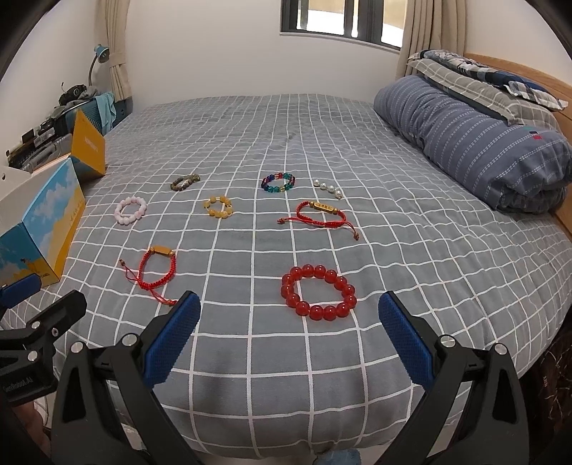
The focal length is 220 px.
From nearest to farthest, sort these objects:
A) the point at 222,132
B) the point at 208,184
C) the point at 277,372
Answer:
1. the point at 277,372
2. the point at 208,184
3. the point at 222,132

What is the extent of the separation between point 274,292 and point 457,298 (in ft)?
0.749

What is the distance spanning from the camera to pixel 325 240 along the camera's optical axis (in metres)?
0.282

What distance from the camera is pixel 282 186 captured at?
385 millimetres

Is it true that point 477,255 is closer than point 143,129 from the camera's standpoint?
Yes

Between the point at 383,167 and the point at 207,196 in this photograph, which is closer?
the point at 207,196

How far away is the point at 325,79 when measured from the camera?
3.295 ft

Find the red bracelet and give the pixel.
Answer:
(319, 297)

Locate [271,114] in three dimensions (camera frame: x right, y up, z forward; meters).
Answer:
(-0.088, 0.522, 0.869)

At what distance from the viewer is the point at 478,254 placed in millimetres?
261

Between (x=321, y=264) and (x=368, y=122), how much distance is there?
867 mm

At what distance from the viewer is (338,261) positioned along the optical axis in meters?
0.258

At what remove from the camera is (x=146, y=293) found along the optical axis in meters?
0.200

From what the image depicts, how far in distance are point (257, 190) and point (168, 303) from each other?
234 millimetres

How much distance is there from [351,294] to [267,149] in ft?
1.481

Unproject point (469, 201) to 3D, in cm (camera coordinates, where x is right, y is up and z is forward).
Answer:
(39.4, 6.8, 36.6)

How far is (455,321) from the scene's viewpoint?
18.7 centimetres

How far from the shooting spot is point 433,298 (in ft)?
0.703
